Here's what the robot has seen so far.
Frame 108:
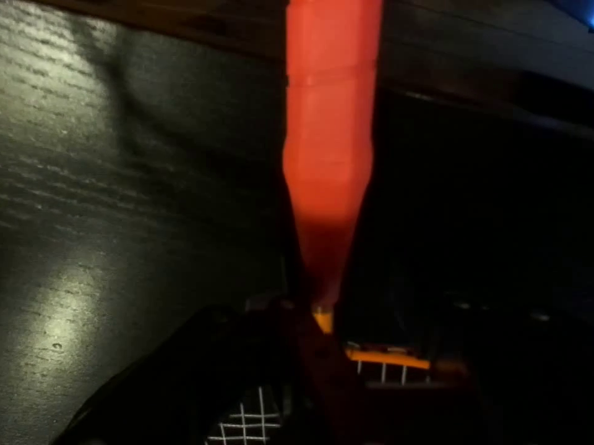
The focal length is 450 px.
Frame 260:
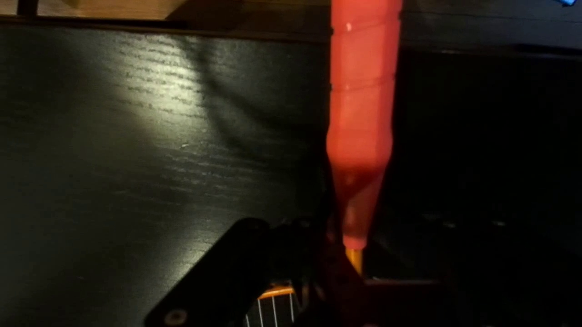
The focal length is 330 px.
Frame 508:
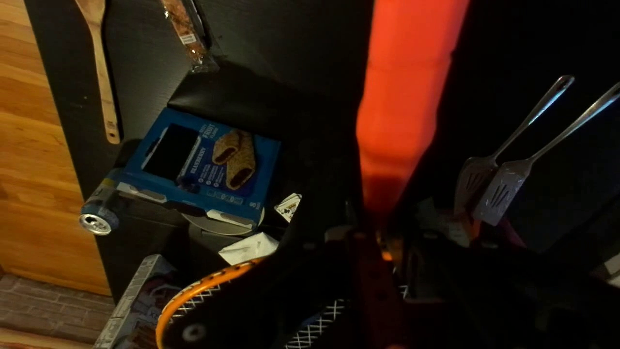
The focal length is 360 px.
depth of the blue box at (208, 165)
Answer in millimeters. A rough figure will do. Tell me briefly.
558 mm or so.

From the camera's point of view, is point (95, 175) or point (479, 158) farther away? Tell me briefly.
Point (95, 175) is the farther one.

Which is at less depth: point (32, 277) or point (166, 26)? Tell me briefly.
Point (166, 26) is nearer.

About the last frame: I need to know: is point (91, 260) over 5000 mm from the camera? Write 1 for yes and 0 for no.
0

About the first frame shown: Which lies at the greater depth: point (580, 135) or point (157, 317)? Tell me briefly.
Probably point (157, 317).

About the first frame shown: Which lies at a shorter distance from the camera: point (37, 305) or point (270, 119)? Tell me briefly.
Point (270, 119), I think.

